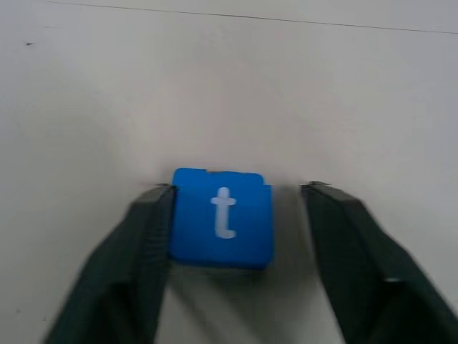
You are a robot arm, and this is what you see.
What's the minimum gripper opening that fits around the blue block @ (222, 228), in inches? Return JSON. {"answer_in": 1.3}
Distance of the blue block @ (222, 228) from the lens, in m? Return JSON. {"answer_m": 0.092}
